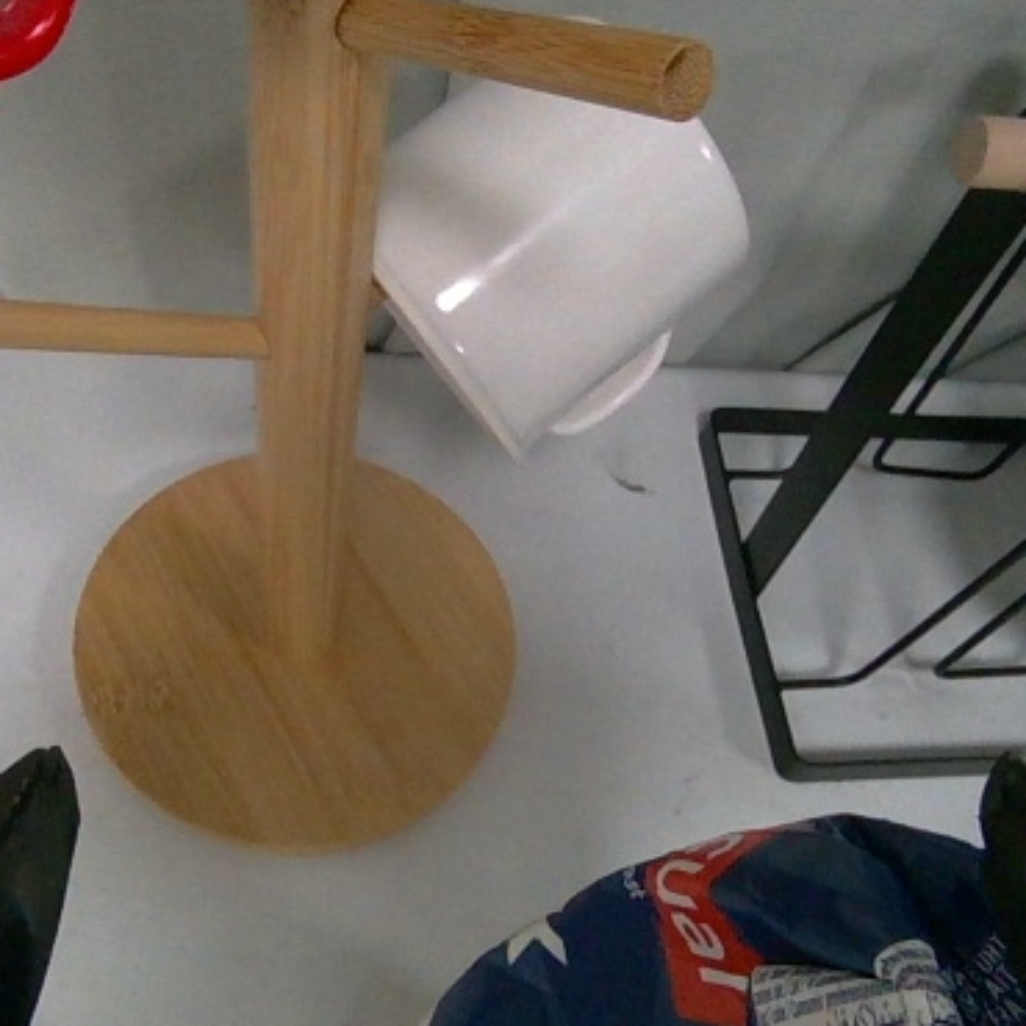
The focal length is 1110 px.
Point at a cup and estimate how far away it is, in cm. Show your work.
Location: (553, 228)
Edge pixels: (419, 344), (700, 123)
Size in pixels = sqrt((700 - 419)^2 + (344 - 123)^2) = 357 px
Physical size ≈ 6.8 cm
Depth = focal length * physical size / size in pixels = 1110 * 6.8 / 357 = 21.1 cm
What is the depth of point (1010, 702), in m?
0.343
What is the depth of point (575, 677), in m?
0.336
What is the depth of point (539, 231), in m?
0.209
